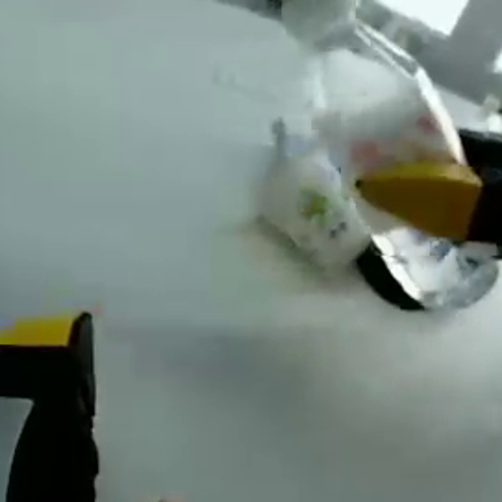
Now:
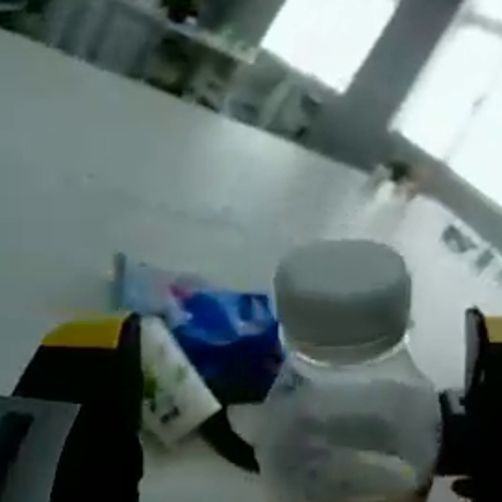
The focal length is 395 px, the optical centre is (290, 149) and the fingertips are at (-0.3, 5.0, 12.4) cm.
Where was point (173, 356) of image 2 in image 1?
[338, 183]
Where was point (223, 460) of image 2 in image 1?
[373, 292]
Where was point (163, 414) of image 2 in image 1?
[331, 229]
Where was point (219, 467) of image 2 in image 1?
[370, 298]
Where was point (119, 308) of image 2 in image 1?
[278, 165]
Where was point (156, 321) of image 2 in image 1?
[321, 155]
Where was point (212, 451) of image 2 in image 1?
[363, 282]
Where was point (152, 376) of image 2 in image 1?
[322, 195]
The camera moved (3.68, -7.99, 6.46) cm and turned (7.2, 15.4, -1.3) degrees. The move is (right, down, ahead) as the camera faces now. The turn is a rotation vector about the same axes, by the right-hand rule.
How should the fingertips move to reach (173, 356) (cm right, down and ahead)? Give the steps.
Match in image 1: (338, 183)
Lens distortion: too large to triangulate
Estimated depth ≈ 23.7 cm
Right of the camera ≈ -8.1 cm
Down from the camera ≈ 14.3 cm
Offset = (right, down, depth) - fingertips = (-8.1, 14.3, 23.7) - (-0.3, 5.0, 12.4) = (-7.8, 9.3, 11.3) cm
Is that point where the fingertips would close? no
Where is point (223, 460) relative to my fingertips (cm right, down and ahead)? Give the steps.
Match in image 1: (373, 292)
Lens distortion: too large to triangulate
Estimated depth ≈ 22.8 cm
Right of the camera ≈ -5.1 cm
Down from the camera ≈ 23.7 cm
Offset = (right, down, depth) - fingertips = (-5.1, 23.7, 22.8) - (-0.3, 5.0, 12.4) = (-4.8, 18.7, 10.4) cm
Is that point where the fingertips would close? no
